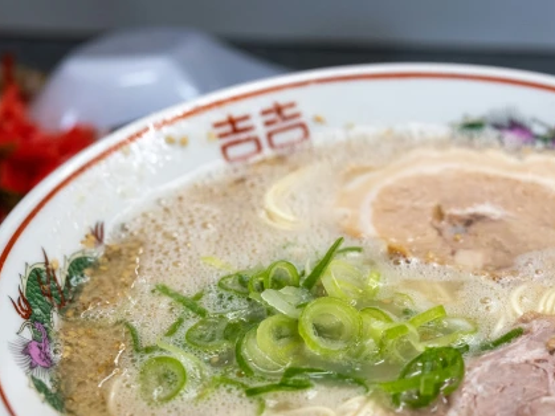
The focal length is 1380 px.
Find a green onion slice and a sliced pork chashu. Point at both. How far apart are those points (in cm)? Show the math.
Green onion slice: at (427, 378), depth ≈ 29.6 cm
Sliced pork chashu: at (506, 207), depth ≈ 35.9 cm
Difference in the image plane ≈ 4.9 cm
Depth difference = 35.9 − 29.6 = 6.3 cm
Distance = √(difference in the image plane² + depth difference²) = √(4.9² + 6.3²) = 8.0 cm
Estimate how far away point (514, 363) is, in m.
0.304
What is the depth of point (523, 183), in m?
0.367
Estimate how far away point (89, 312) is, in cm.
32.7
